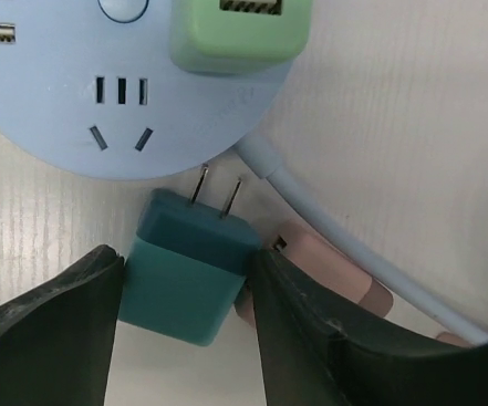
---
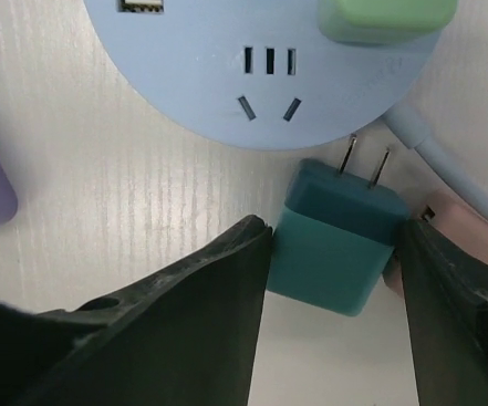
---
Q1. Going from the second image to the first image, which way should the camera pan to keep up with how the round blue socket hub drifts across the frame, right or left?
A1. left

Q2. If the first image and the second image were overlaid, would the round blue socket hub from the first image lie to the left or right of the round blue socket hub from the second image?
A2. left

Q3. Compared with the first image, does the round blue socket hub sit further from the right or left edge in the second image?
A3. left

